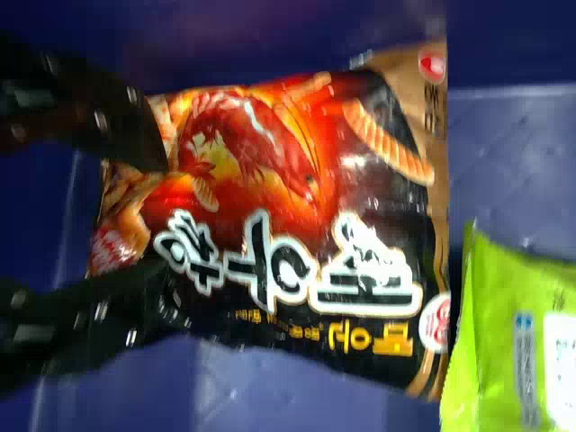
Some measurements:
**Which is at less depth: the spot at (526, 280) or the spot at (94, 33)? Reply in plain English.**
The spot at (526, 280) sits closer.

**If I drew a straight line from the lime-green packet seen at (514, 333) to the spot at (94, 33), how long would it be? Reply in plain English.**
Close to 9.7 inches.

**What's the camera depth reading for the lime-green packet seen at (514, 333)? Reply in plain English.**
Roughly 5.7 inches from the viewpoint.

**Of the spot at (539, 188) and the spot at (476, 412), which sits deeper in the scene? Reply in plain English.**
I think the spot at (539, 188).

**At what distance from the camera does the spot at (511, 344) appear? Reply in plain English.**
Looks like 5.7 inches.

**Let me know the depth of the spot at (144, 40). Reply in plain English.**
The camera is 7.5 inches from the spot at (144, 40).

**Say the depth of the spot at (195, 47). Reply in plain English.**
It's 7.6 inches away.

**Length of the straight line joining the spot at (144, 40) and the spot at (511, 344)? Reply in plain English.**
Straight line: 9.0 inches.

